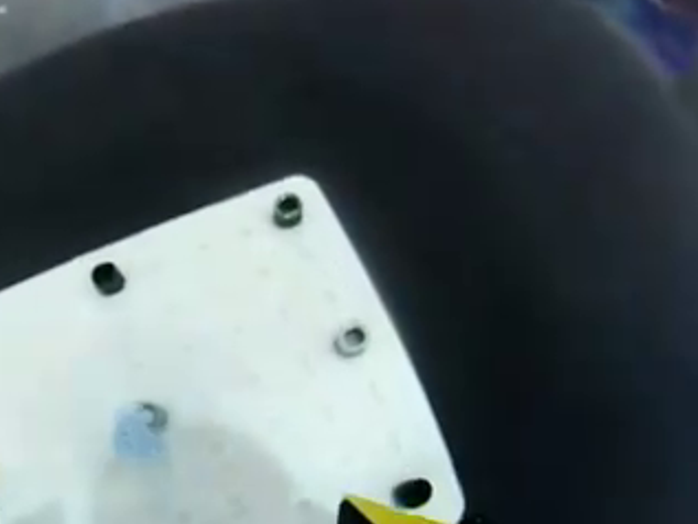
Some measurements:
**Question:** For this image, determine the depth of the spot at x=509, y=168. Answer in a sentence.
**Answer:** Measured from the camera, the spot at x=509, y=168 is 23.9 cm away.

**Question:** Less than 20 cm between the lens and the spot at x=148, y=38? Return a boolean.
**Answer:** False

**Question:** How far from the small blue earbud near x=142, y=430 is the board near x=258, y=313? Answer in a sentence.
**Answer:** The estimated distance from the small blue earbud near x=142, y=430 to the board near x=258, y=313 is 6.2 cm.

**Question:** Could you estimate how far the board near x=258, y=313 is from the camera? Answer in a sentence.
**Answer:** From the viewpoint of this photo, the board near x=258, y=313 is 17.5 cm away.

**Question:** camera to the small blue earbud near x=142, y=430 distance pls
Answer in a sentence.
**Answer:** From where the picture was taken, the small blue earbud near x=142, y=430 is about 14.3 cm away.

